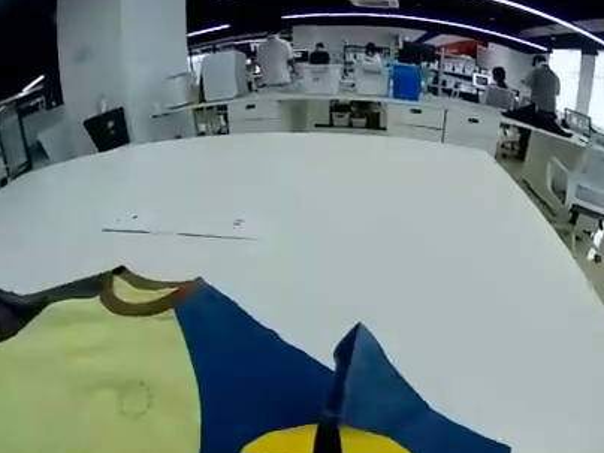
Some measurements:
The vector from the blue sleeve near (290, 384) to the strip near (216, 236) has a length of two hundred fifty-one millimetres.
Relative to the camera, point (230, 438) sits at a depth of one hundred sixty-five millimetres.
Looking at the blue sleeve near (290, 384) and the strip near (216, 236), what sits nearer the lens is the blue sleeve.
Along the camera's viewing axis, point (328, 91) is two thousand one hundred fifty-five millimetres out.
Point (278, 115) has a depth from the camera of two thousand two hundred sixty millimetres.
